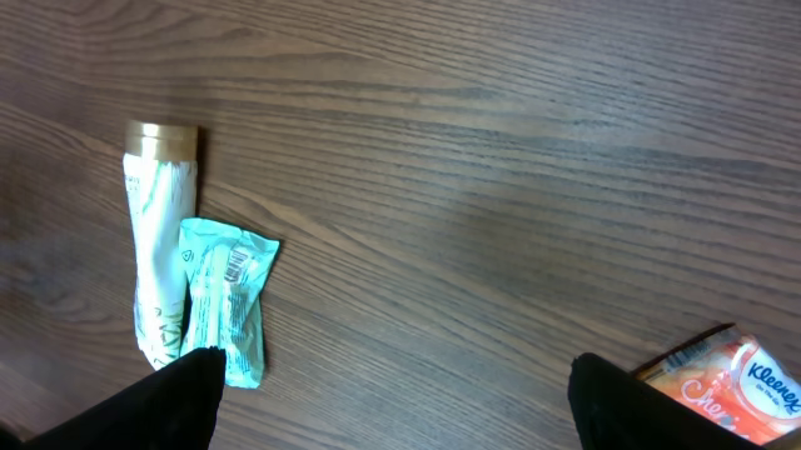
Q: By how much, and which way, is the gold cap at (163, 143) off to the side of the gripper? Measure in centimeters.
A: It comes to 16.9 cm to the left.
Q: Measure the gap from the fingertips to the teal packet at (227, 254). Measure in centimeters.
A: Distance is 24.5 cm.
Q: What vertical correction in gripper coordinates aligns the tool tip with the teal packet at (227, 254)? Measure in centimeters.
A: Move 7.6 cm down.
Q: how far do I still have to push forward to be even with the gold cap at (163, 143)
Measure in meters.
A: 0.214 m ahead.
